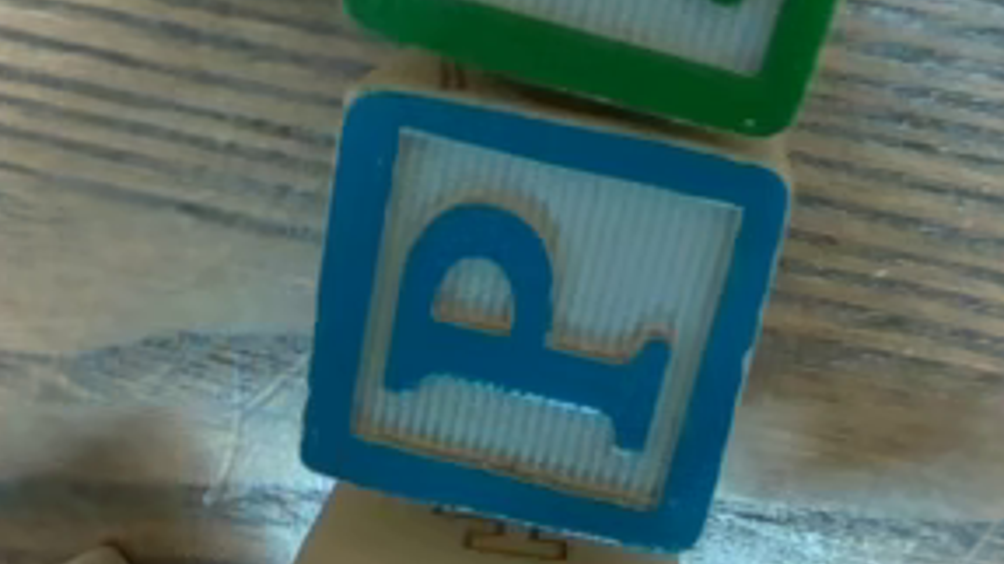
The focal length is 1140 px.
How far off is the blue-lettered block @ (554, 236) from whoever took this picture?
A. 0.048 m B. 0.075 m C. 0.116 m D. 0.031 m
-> B
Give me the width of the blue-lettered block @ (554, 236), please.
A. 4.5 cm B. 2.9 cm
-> B
